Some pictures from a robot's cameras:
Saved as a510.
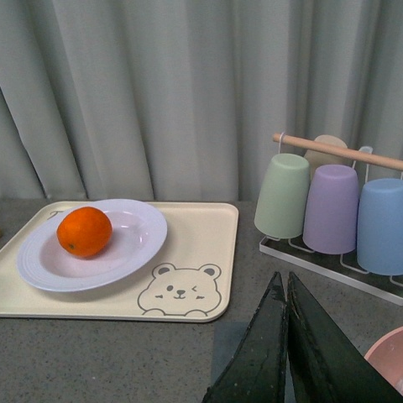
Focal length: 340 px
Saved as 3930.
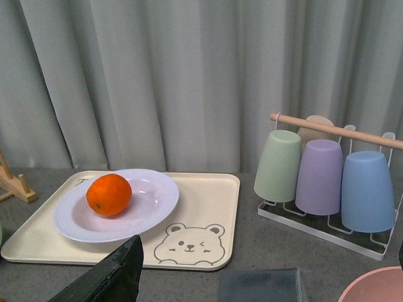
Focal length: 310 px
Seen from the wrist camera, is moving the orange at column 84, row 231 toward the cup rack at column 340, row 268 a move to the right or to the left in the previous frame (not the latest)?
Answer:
right
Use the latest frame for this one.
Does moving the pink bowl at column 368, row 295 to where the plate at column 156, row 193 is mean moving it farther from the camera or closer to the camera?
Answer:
farther
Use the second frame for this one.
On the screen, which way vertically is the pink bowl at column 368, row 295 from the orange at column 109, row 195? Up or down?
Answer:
down
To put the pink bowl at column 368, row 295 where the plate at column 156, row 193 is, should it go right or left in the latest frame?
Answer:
left
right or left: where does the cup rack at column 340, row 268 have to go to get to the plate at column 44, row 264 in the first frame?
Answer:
left
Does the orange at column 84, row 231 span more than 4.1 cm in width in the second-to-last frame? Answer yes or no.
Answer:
Yes
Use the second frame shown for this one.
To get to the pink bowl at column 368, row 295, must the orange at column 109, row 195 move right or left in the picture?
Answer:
right
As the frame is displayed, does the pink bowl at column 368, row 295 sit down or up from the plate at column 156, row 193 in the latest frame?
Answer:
down
